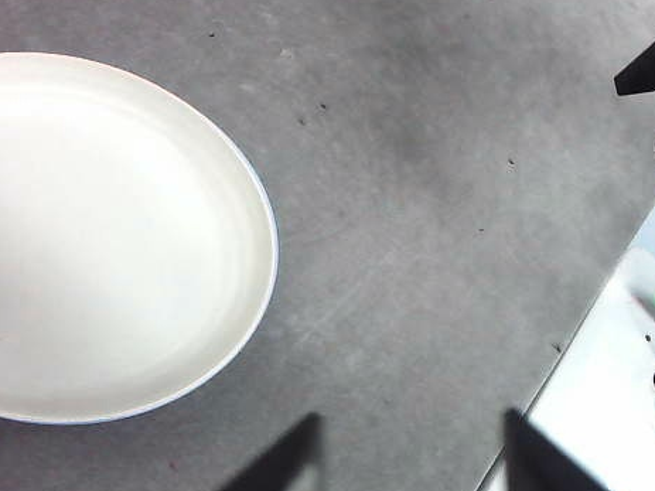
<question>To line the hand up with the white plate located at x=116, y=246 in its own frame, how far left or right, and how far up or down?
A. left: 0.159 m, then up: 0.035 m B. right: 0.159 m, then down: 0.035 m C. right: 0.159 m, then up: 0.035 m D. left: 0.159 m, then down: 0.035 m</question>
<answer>D.</answer>
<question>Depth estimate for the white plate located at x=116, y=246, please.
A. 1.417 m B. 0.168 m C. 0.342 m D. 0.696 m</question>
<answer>C.</answer>
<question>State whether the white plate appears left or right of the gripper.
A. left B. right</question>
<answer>A.</answer>
